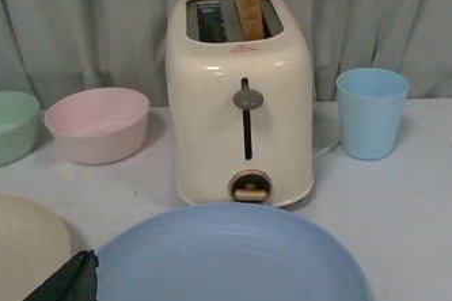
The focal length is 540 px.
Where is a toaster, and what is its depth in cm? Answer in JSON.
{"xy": [240, 92], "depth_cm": 43.8}
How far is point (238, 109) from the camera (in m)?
0.46
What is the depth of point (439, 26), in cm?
65.8
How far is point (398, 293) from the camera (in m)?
0.44
